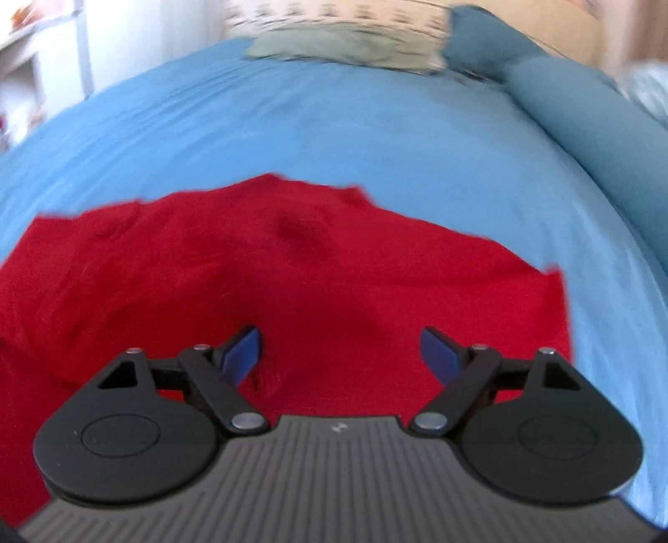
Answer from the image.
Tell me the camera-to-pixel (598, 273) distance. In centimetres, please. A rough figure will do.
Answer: 22 centimeters
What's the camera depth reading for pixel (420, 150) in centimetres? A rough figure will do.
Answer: 36 centimeters
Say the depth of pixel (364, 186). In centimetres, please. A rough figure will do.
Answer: 29 centimeters
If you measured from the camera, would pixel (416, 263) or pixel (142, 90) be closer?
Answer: pixel (416, 263)
